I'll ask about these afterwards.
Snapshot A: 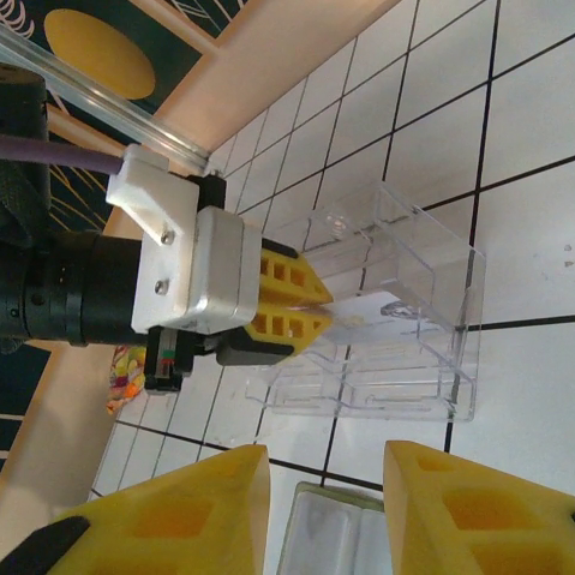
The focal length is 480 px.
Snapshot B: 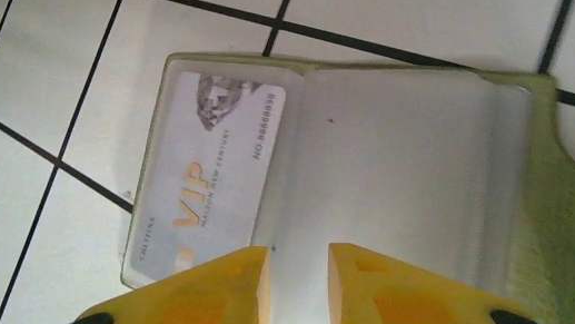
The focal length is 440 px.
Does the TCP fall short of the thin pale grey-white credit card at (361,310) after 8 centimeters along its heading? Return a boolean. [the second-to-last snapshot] True
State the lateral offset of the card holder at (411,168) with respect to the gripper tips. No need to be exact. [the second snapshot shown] Around 4 centimeters to the right.
